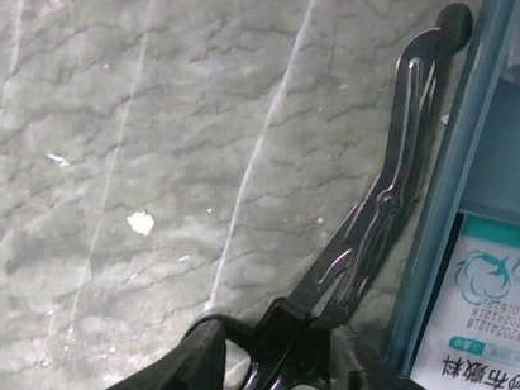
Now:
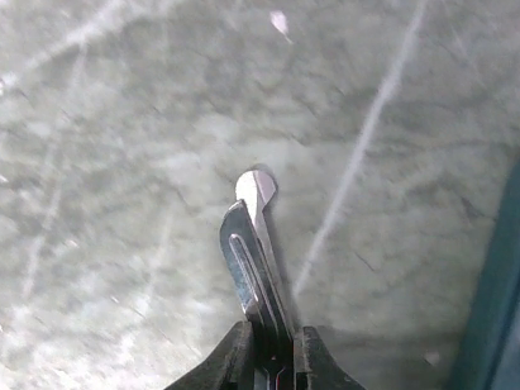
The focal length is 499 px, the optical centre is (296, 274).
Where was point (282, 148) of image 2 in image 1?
out of view
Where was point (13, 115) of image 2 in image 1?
out of view
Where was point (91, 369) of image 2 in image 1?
[87, 150]
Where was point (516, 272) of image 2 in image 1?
out of view
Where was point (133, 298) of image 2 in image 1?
[125, 63]
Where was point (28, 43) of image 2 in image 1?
out of view
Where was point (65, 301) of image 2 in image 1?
[54, 72]
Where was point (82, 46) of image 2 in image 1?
out of view
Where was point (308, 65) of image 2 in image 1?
out of view
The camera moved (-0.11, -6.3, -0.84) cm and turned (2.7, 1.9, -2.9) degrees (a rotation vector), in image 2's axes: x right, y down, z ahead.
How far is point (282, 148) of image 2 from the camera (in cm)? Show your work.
Same point in image 1: out of view, so can't triangulate
Estimated depth ≈ 14.1 cm
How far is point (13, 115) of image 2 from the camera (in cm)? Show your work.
Same point in image 1: out of view, so can't triangulate
Estimated depth ≈ 13.7 cm
